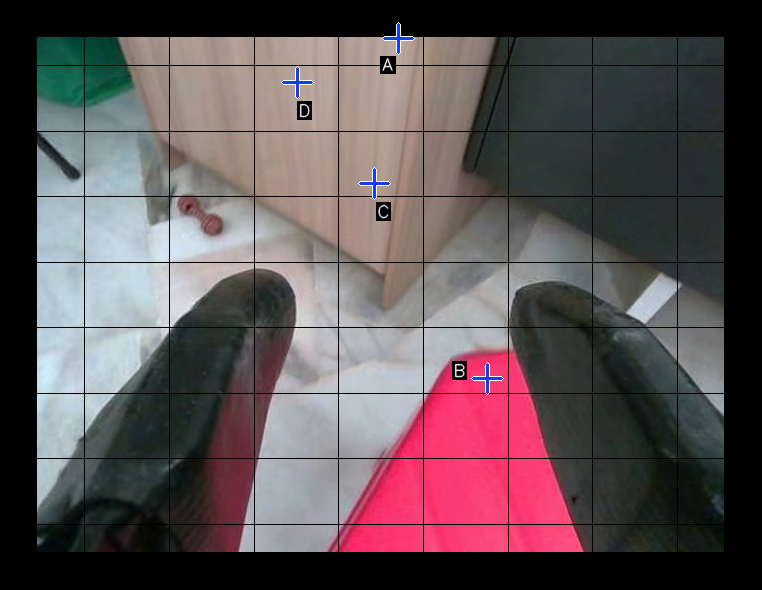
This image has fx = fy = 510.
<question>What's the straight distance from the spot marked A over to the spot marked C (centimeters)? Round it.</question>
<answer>21 centimeters</answer>
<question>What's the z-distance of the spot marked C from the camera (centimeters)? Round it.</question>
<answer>69 centimeters</answer>
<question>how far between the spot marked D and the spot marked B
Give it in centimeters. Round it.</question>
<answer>48 centimeters</answer>
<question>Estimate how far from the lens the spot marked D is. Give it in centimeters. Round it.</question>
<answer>65 centimeters</answer>
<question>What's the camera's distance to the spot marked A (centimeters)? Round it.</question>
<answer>51 centimeters</answer>
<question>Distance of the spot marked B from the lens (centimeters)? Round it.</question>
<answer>34 centimeters</answer>
